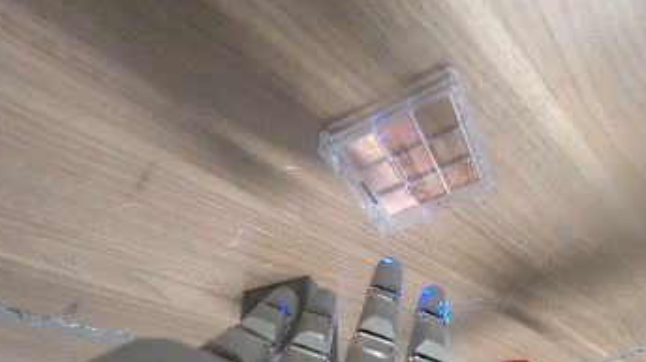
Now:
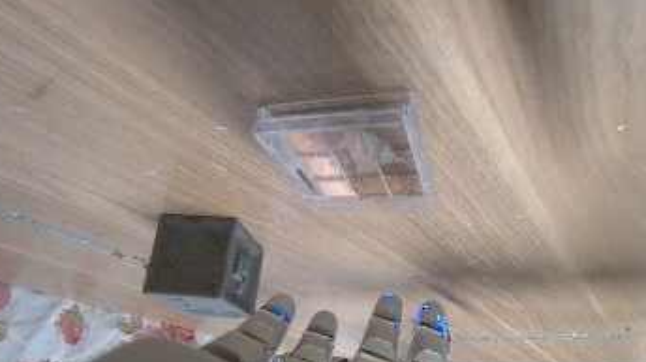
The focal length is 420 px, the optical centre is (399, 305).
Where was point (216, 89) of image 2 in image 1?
[284, 123]
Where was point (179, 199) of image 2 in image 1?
[258, 268]
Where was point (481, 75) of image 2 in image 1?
[510, 24]
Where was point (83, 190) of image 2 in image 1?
[177, 283]
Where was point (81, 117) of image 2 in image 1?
[176, 196]
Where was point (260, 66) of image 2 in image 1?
[318, 86]
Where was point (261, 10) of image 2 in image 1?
[315, 25]
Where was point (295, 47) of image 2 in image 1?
[346, 54]
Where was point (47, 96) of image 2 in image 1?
[150, 182]
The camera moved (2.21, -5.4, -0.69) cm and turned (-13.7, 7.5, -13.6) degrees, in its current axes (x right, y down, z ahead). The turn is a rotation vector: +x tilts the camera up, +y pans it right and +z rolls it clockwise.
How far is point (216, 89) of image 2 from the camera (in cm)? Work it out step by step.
In image 1: (284, 123)
Lens distortion: small, but non-square pixels can throw off triangulation
Depth by eye ~ 17.2 cm
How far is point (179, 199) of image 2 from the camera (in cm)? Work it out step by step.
In image 1: (258, 268)
Lens distortion: small, but non-square pixels can throw off triangulation
Depth by eye ~ 26.7 cm
